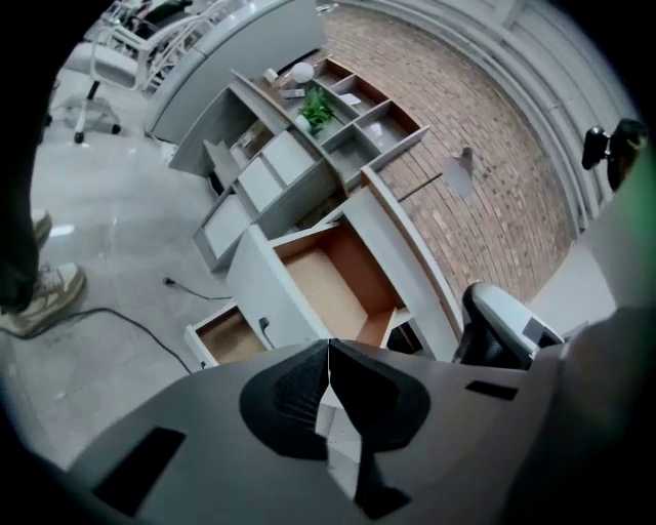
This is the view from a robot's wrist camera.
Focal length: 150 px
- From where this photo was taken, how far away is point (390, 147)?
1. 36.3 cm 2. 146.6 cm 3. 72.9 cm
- 3
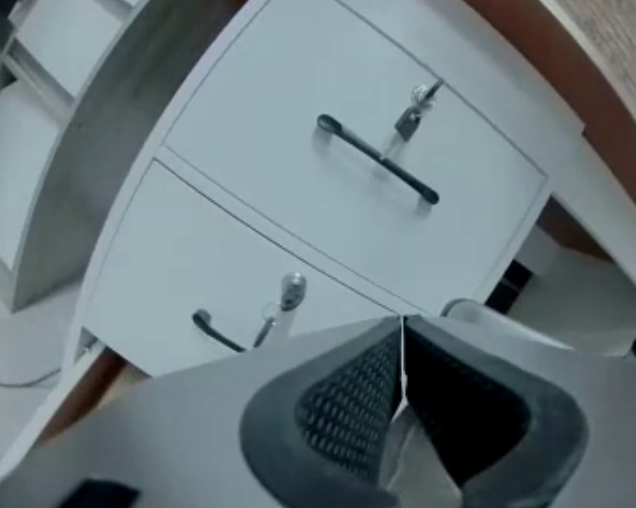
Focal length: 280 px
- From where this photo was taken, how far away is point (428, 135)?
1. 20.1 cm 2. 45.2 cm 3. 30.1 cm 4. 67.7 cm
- 1
